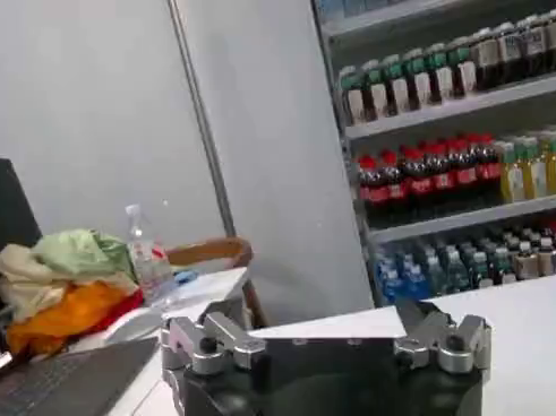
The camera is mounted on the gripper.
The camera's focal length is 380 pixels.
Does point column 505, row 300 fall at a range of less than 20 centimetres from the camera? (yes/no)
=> no
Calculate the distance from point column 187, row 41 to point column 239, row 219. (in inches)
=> 35.3
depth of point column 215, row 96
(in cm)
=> 183.9
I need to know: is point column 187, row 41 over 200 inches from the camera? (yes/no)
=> no
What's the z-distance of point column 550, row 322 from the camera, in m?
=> 0.391
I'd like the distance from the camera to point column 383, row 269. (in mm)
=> 1322
